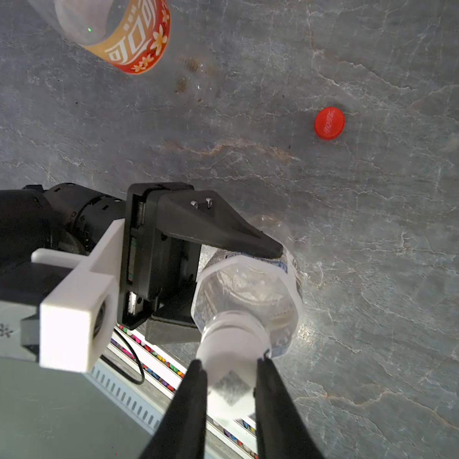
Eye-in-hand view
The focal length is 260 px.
Input: Looking from the camera, where would a wedge on the small round white plastic cap at pixel (235, 341) stop it from drifting sideways into the tall bottle at pixel (134, 33), left or right?
Output: left
Input: Would sliding the tall bottle at pixel (134, 33) leftward in the image start closing the horizontal gap to the red cap at pixel (331, 120)?
Output: no
Input: In a mirrored copy of this image, which would be further left, the small round white plastic cap at pixel (235, 341) or the red cap at pixel (331, 120)?
Output: the red cap
Input: With y measured downward from the top of the image, whose center has the lower y number, the shorter bottle at pixel (266, 300) or the red cap at pixel (331, 120)?
Output: the red cap
